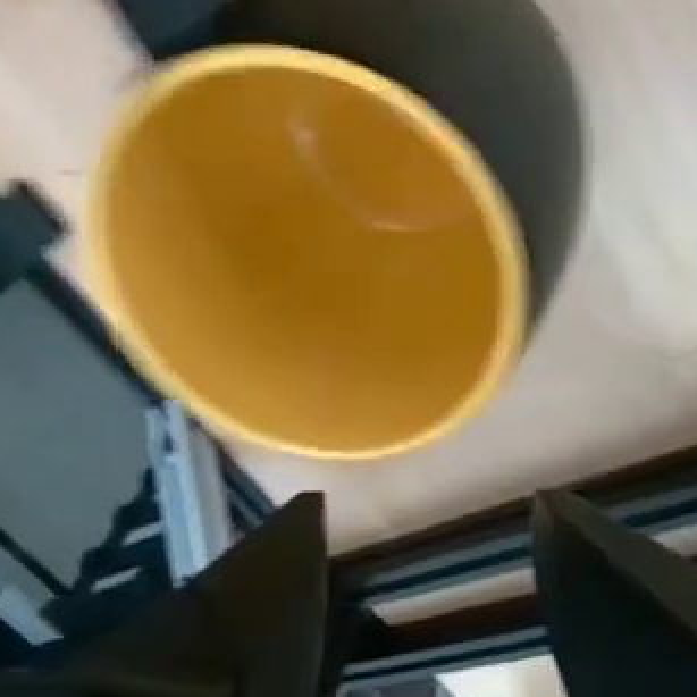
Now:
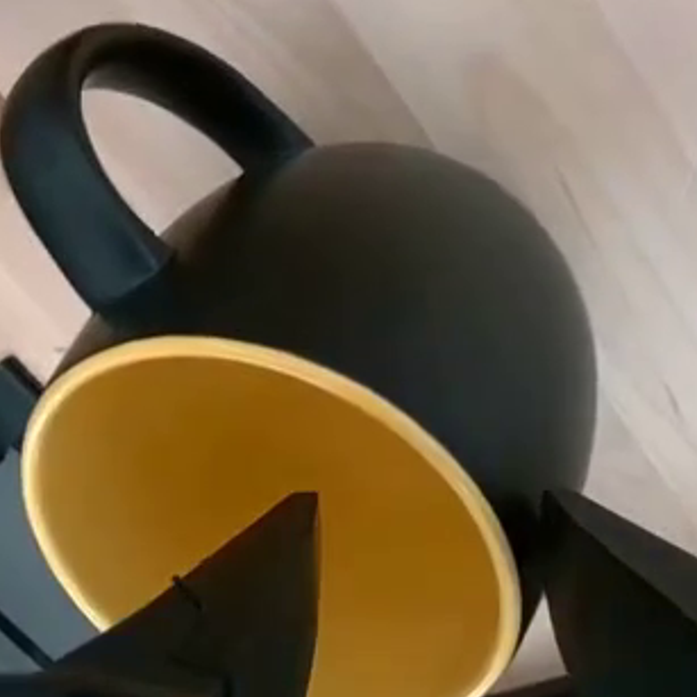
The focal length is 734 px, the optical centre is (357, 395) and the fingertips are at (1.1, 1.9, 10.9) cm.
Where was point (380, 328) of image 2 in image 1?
[427, 49]
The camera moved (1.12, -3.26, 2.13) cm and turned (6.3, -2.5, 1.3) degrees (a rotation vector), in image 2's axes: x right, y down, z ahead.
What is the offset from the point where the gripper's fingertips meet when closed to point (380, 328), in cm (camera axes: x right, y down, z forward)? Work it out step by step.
In image 1: (427, 49)
Lens distortion: small
Corrected for the turn = (427, 49) rotated by (-6.3, 2.5, -1.3) degrees = (449, 140)
Disparity in y = 140 - 328 = -188 px
Pixels from centre = 140 - 395 = -255 px
Depth = (focal length · move down - pixels from centre · move ahead) / disparity = (734 · (-3.26) - (-255) · 2.13) / (-188) = (-2392.84 - (-543.15)) / (-188) = -1849.69 / (-188) = 9.8 cm
Right of the camera = (x - centre x) · depth / focal length = (380 - 357) · 9.8 / 734 = 0.3 cm
Down from the camera = (y - centre y) · depth / focal length = (328 - 395) · 9.8 / 734 = -0.9 cm
Offset = (right, down, depth) - fingertips = (0.3, -0.9, 9.8) - (1.1, 1.9, 10.9) = (-0.8, -2.8, -1.1) cm
Between the fingers? no
